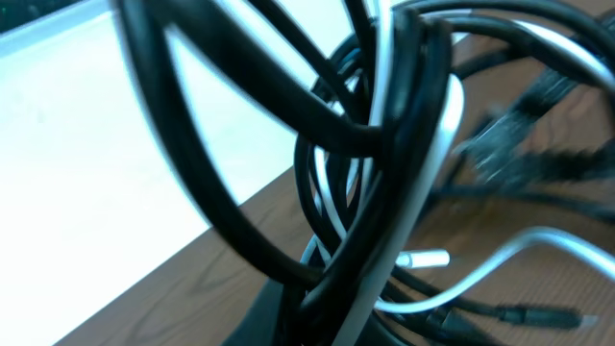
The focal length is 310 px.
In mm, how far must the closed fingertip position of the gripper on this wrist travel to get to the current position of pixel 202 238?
510

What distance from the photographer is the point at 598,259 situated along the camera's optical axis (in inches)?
13.63

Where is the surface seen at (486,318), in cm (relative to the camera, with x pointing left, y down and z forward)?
(-19.2, 15.7, 33.6)

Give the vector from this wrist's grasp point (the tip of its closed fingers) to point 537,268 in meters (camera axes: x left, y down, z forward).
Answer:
(-0.264, 0.076, 0.262)

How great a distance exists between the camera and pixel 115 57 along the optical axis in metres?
0.398

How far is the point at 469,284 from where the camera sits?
36.1 centimetres

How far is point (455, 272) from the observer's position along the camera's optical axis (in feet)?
1.255

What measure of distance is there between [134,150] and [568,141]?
2.156 ft

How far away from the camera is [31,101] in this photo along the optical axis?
364 millimetres

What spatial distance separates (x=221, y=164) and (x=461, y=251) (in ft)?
1.296

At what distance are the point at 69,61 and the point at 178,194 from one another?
0.765 ft

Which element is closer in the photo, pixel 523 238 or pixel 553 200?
pixel 523 238

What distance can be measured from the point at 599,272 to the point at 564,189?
4.86 inches

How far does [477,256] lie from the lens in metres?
0.389

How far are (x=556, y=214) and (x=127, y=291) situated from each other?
0.653 meters

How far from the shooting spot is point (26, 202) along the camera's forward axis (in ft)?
1.301

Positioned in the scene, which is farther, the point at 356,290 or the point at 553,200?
the point at 553,200

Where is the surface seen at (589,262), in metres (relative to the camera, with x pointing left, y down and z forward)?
(-0.314, 0.100, 0.346)

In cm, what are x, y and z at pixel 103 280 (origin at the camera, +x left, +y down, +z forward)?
(33.0, 17.0, 49.3)

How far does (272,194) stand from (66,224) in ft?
1.036

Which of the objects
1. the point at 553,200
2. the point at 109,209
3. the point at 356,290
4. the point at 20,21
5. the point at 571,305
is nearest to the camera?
the point at 356,290

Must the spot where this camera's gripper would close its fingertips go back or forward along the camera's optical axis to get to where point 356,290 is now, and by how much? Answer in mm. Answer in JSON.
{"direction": "back", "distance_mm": 29}

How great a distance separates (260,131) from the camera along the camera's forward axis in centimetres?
56.6

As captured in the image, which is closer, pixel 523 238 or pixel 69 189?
pixel 523 238

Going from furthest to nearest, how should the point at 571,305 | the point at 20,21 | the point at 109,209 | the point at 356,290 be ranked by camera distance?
the point at 109,209 → the point at 20,21 → the point at 571,305 → the point at 356,290

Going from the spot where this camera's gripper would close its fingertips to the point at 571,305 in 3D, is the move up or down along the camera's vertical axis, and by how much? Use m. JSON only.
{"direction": "down", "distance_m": 0.103}

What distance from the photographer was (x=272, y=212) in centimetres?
55.5
